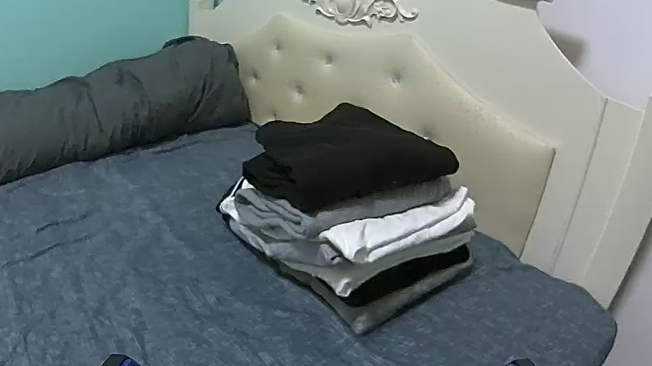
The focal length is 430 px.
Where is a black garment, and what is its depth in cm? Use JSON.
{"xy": [343, 156], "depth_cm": 50.1}
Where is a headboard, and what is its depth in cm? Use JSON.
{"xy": [370, 4], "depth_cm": 83.2}
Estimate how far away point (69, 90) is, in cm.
99.2
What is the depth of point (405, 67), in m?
0.814
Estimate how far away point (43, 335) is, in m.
0.514
